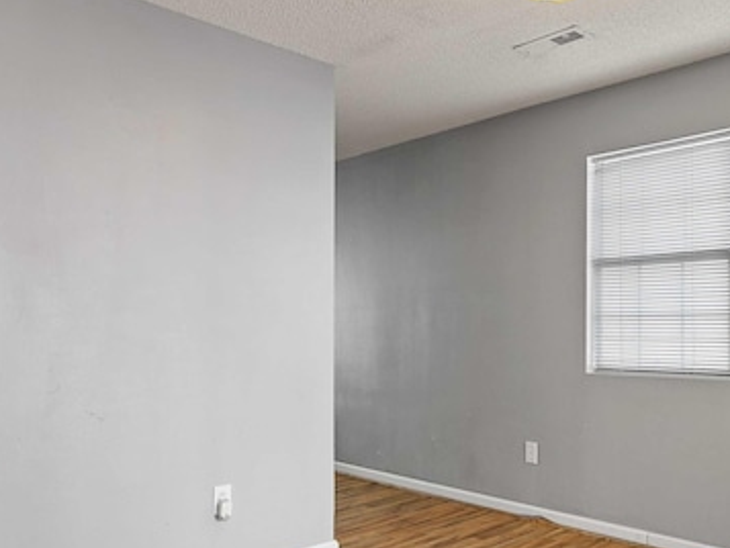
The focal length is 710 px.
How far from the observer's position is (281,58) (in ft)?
12.2

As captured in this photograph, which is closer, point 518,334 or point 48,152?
point 48,152

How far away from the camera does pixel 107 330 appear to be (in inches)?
122

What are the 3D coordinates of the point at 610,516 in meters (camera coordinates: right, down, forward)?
(1.40, 1.38, 3.86)

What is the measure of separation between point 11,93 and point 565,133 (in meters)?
2.88

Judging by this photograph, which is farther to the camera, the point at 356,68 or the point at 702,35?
the point at 356,68

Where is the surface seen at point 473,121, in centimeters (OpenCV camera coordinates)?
(75, -104, 487)

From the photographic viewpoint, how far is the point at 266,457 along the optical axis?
11.6 feet

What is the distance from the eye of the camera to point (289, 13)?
330cm

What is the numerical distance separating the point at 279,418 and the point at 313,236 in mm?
945

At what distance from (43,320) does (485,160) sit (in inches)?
115

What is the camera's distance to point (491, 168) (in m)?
4.76

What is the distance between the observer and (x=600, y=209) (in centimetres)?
412

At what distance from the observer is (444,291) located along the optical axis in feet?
16.6

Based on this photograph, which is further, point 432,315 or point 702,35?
point 432,315

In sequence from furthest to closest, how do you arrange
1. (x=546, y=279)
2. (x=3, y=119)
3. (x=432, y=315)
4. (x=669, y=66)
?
(x=432, y=315), (x=546, y=279), (x=669, y=66), (x=3, y=119)

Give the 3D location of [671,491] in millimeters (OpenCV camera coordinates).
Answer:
(1632, 1160, 3568)

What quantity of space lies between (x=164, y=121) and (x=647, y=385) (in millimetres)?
2767

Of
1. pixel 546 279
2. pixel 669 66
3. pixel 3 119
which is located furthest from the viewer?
pixel 546 279

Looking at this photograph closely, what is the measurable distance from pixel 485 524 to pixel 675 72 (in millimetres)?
2827

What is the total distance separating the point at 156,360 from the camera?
127 inches

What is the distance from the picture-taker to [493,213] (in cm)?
472

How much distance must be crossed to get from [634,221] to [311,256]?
182 centimetres
